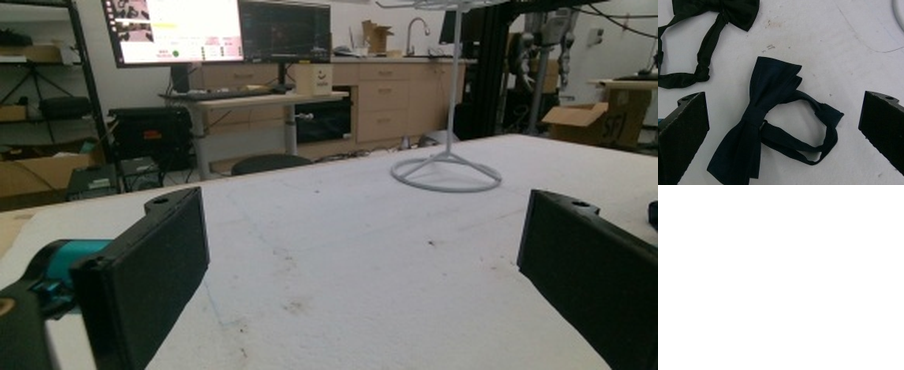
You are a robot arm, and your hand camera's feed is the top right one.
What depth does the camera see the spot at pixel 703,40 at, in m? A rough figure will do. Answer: 0.17 m.
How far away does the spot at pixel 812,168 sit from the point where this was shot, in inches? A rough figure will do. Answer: 6 in.
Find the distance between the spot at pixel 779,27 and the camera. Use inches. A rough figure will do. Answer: 8 in.
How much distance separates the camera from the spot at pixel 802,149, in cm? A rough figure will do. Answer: 16 cm.
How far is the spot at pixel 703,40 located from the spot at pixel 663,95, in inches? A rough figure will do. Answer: 3 in.
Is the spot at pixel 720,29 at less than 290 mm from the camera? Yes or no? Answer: Yes.
